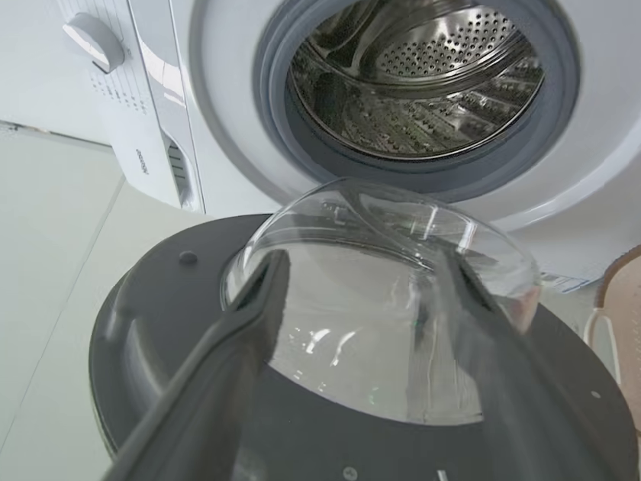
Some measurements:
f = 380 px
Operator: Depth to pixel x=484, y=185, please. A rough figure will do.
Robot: 50 centimeters.
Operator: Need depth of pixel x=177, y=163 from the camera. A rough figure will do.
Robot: 54 centimeters.
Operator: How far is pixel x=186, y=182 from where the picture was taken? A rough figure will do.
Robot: 57 centimeters.
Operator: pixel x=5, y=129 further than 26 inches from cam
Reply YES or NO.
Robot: YES.
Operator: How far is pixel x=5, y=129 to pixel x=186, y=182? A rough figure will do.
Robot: 154 centimeters.
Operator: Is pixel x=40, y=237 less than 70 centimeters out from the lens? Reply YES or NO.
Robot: NO.
